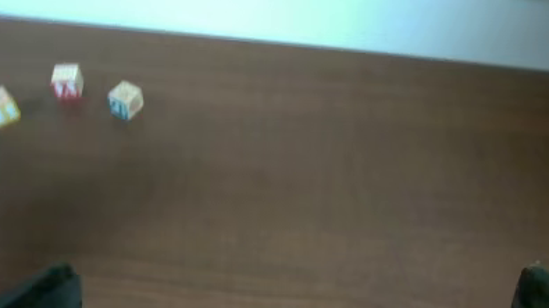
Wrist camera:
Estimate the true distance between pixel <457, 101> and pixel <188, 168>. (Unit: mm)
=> 416
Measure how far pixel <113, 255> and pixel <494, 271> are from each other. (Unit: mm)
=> 417
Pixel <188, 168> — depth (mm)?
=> 564
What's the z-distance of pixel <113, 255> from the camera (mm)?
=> 488
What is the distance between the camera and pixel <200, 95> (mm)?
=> 646
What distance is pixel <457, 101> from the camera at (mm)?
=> 677
